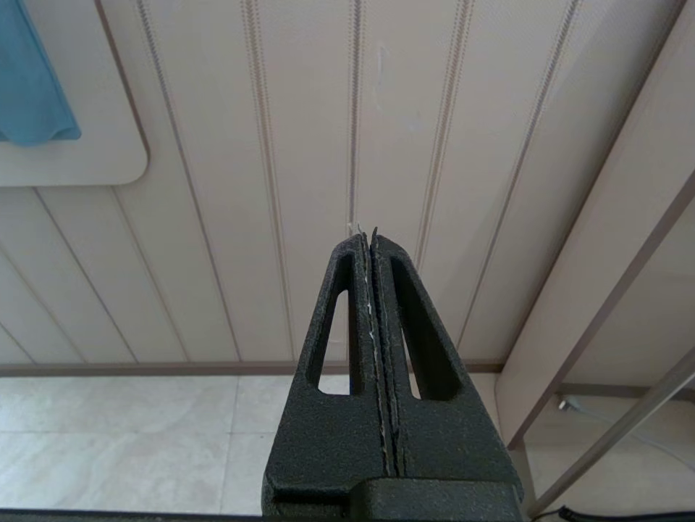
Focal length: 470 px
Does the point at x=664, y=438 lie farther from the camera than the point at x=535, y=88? Yes
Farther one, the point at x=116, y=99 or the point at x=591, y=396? The point at x=591, y=396
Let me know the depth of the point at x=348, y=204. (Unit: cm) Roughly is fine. 76 centimeters
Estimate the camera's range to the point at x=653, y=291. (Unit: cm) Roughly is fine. 86 centimeters
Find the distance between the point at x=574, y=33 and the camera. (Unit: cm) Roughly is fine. 58 centimeters
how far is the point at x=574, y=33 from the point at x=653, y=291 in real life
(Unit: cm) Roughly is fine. 51 centimeters
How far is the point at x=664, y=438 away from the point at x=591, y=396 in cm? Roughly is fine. 16 centimeters
